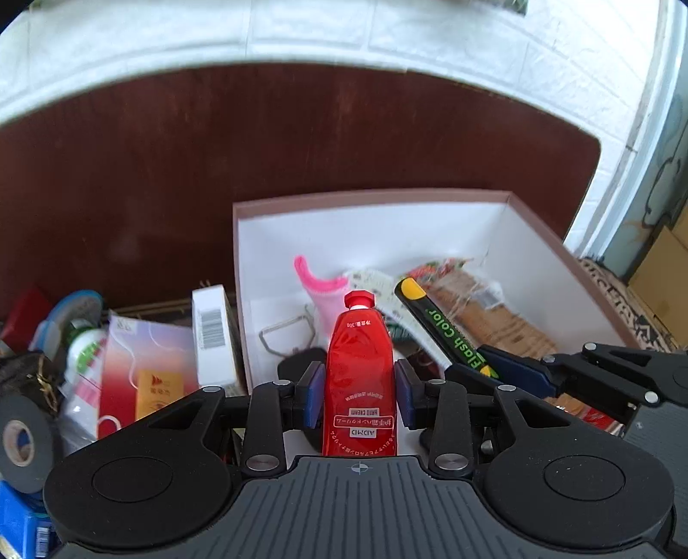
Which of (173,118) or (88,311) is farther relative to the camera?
(88,311)

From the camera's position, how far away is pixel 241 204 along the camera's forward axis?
0.794ft

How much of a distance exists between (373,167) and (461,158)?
97mm

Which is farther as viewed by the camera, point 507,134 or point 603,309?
point 507,134

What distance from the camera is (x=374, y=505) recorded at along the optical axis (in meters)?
0.05

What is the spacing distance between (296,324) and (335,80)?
0.22 m

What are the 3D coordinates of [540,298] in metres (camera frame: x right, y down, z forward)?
(0.201, 0.006, 0.312)

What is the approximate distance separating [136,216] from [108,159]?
5.8cm

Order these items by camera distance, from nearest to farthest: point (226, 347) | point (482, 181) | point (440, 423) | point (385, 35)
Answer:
1. point (440, 423)
2. point (226, 347)
3. point (385, 35)
4. point (482, 181)

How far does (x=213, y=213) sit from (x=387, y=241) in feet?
0.56

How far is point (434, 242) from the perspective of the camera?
34.7 cm

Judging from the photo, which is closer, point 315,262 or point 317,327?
point 317,327

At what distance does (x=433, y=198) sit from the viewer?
30.4 cm

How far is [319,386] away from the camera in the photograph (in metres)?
0.12

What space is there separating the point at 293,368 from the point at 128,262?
18.7 centimetres

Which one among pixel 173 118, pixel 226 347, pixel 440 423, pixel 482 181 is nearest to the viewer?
pixel 440 423

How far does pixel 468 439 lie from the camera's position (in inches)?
2.62

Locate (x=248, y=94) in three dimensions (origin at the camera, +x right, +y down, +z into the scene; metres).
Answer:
(-0.080, -0.146, 0.194)

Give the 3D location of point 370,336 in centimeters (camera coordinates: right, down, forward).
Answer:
(0.6, 2.1, 15.2)

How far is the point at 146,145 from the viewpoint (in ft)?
0.61

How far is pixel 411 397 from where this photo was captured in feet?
0.34

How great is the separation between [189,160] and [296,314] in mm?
173

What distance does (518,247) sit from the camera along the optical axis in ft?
1.09
